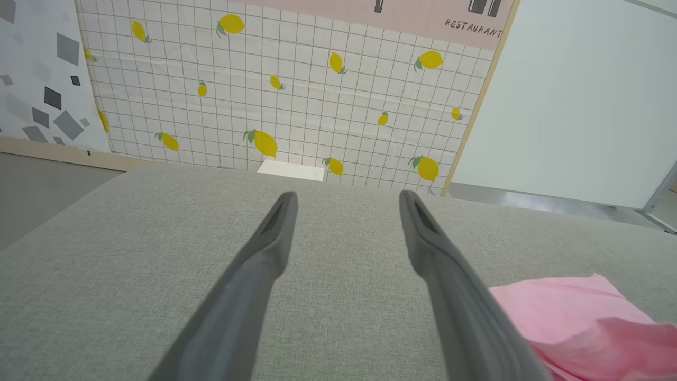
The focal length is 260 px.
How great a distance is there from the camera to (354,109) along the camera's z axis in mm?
831

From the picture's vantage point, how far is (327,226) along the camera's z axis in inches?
12.18

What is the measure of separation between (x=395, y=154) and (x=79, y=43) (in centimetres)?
103.9

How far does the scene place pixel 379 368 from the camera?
180 millimetres

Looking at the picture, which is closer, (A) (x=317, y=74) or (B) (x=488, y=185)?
(A) (x=317, y=74)

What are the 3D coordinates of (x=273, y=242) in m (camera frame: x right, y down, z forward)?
(-0.020, 0.019, 0.080)

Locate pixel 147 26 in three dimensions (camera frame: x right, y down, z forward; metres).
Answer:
(-0.543, -0.443, 0.719)

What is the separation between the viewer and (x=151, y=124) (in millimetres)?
861

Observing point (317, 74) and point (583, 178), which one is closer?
point (317, 74)

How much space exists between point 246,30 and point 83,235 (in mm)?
676

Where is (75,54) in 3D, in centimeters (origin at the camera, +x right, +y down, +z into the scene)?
(-79.4, -38.5, 74.4)

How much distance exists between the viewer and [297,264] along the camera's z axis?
252mm

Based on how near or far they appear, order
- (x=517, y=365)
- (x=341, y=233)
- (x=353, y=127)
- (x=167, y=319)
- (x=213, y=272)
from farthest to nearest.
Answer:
(x=353, y=127)
(x=341, y=233)
(x=213, y=272)
(x=167, y=319)
(x=517, y=365)

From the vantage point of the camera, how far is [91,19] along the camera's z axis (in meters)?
0.706

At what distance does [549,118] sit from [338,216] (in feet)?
3.600

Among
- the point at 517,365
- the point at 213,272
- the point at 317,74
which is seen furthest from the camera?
the point at 317,74

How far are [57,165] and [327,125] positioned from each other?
1.025 m

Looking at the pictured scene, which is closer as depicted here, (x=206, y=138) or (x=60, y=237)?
(x=60, y=237)

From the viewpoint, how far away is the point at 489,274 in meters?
0.274

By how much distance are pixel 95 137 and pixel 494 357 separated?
122.3cm

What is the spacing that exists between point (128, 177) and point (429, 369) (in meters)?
0.450

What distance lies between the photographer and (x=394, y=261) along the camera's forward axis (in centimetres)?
27.2

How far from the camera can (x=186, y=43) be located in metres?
0.741
